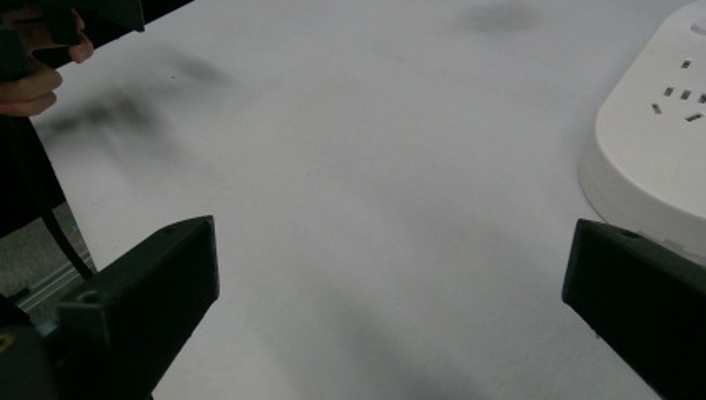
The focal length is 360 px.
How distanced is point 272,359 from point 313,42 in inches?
11.51

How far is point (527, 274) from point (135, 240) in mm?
228

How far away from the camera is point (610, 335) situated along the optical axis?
0.259 feet

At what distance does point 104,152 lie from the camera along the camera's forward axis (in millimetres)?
312

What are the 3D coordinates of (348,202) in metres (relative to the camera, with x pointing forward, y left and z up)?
(0.209, 0.002, -0.002)

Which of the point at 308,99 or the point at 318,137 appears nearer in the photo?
the point at 318,137

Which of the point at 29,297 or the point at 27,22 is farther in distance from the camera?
the point at 29,297

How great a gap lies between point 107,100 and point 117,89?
2.0 cm

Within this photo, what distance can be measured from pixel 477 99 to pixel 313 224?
0.137 metres

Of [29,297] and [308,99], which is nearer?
[308,99]

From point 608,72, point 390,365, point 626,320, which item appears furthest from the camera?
point 608,72

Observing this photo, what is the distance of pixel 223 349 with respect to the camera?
170mm

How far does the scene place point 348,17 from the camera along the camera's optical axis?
367 millimetres

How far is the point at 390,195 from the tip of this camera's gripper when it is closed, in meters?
0.095

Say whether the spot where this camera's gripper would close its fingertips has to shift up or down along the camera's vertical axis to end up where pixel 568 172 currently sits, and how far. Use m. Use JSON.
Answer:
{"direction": "up", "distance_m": 0.021}

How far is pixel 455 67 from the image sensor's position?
0.269 meters

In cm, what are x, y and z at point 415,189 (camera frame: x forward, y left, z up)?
(20.4, -3.5, 0.6)

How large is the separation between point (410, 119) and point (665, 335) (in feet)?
0.638

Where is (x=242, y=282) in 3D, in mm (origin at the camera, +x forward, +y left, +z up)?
(192, 58, -44)

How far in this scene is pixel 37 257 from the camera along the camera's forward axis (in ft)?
4.190

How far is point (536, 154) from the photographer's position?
19.9 centimetres

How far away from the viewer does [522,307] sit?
150 millimetres

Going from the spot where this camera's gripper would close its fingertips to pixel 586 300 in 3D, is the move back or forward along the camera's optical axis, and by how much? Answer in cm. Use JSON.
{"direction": "back", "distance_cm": 2.7}

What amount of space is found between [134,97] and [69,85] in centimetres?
13.3

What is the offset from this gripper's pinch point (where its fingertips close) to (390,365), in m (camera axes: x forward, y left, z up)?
(0.036, -0.007, -0.062)

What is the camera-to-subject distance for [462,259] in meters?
0.171

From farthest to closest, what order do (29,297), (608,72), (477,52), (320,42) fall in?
(29,297), (320,42), (477,52), (608,72)
